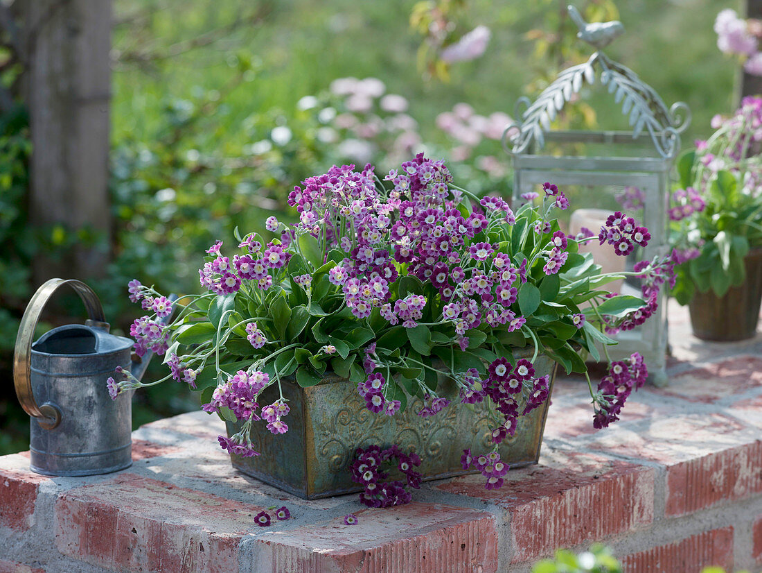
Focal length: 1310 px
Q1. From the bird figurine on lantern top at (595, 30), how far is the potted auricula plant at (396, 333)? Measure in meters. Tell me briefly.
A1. Close to 0.59 meters.

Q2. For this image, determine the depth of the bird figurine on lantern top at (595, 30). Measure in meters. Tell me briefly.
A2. Approximately 1.60 meters.

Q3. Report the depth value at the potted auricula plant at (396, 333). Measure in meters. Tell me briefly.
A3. It's about 1.21 meters away.

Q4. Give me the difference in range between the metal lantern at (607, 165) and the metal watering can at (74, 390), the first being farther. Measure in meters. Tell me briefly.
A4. The metal lantern at (607, 165) is 0.29 meters farther back.

